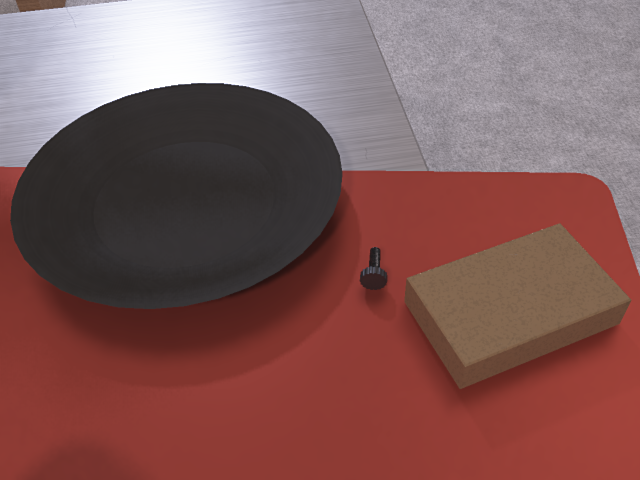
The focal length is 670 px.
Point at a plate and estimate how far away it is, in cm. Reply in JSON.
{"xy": [176, 195], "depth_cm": 40.7}
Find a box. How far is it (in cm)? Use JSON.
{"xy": [513, 303], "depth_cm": 32.3}
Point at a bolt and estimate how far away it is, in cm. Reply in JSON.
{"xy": [373, 273], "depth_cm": 34.8}
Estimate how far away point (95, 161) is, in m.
0.423
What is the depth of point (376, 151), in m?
0.437
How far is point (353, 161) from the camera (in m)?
0.431
